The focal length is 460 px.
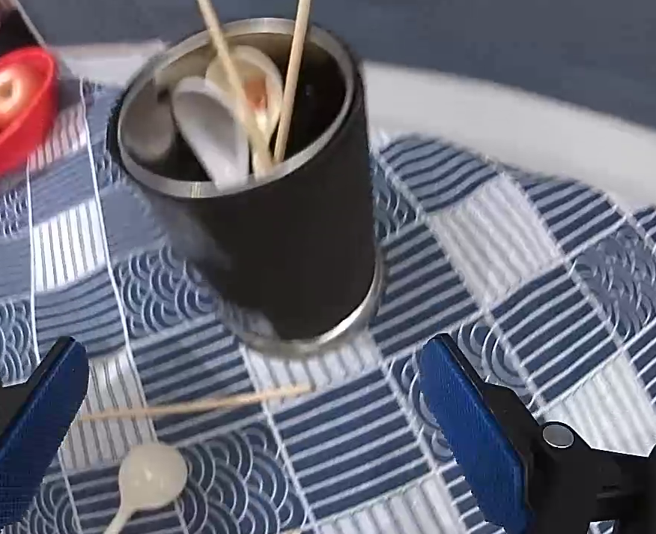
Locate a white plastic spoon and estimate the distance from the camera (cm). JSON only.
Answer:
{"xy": [130, 499], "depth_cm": 23.7}

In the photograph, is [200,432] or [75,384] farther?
[200,432]

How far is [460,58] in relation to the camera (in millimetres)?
345

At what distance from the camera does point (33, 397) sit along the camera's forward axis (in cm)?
7.9

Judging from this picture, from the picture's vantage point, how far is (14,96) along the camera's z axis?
0.35m

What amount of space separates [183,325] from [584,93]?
0.36 m

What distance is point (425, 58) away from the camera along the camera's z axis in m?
0.36

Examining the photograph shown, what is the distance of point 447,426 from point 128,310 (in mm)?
264

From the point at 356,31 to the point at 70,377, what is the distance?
14.06 inches

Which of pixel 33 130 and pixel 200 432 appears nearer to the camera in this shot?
pixel 200 432

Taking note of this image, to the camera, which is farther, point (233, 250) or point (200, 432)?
point (200, 432)

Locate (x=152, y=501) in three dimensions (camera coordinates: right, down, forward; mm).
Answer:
(-99, 145, 239)

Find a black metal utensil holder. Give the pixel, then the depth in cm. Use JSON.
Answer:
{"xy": [272, 199], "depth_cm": 15.4}

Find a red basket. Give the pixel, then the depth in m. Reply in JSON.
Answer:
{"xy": [33, 109], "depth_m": 0.353}

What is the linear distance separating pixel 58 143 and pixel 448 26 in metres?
0.39

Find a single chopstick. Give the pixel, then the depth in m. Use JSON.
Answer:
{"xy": [198, 405], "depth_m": 0.270}

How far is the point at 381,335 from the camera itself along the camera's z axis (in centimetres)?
28.4

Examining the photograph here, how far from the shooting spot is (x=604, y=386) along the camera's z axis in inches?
9.82

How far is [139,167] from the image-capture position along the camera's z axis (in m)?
0.16

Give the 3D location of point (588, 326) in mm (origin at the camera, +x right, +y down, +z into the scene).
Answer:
(173, 43, 268)

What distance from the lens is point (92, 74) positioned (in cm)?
45.7
